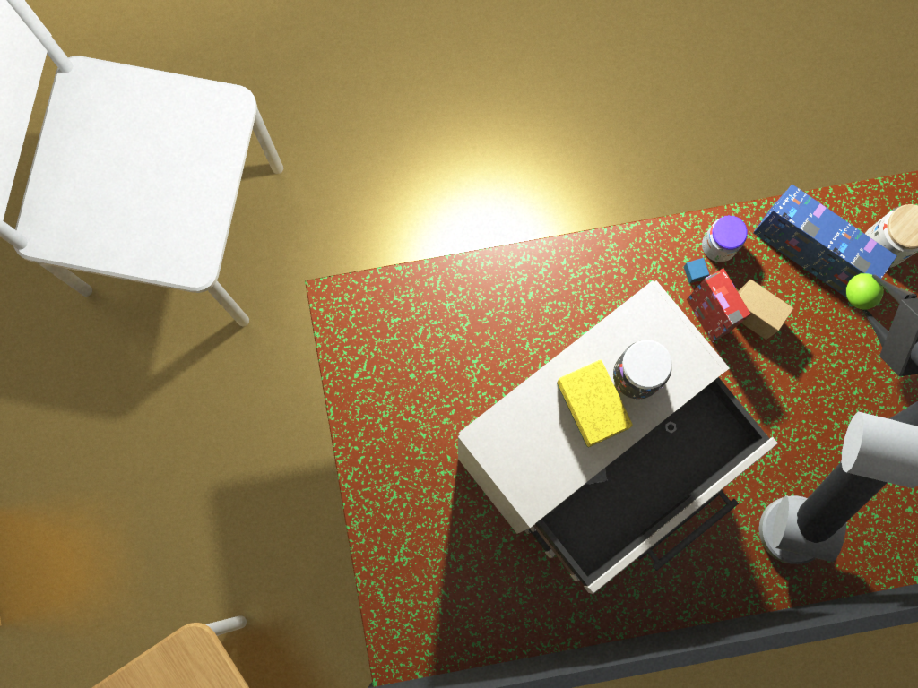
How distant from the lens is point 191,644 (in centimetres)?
242.6

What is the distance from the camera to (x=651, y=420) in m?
1.903

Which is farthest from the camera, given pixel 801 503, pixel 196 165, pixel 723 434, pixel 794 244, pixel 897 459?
pixel 196 165

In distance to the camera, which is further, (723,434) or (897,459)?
(723,434)

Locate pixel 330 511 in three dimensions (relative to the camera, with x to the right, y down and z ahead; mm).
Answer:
(-295, 386, 2924)

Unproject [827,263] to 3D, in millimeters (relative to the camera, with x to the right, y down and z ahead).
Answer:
(660, -144, 2277)

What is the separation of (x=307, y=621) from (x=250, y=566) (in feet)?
0.588

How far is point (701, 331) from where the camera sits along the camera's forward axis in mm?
2350

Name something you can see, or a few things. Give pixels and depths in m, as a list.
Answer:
- box [718, 305]: 2.187 m

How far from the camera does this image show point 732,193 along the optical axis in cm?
305.3

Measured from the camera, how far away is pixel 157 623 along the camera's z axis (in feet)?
9.455

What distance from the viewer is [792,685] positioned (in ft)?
9.383

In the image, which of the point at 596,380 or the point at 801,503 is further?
the point at 801,503

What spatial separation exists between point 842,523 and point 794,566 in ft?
0.818

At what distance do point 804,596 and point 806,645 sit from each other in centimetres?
66.9

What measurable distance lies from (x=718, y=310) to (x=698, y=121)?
1011mm

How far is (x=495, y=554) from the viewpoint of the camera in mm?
2282

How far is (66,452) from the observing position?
294.7cm
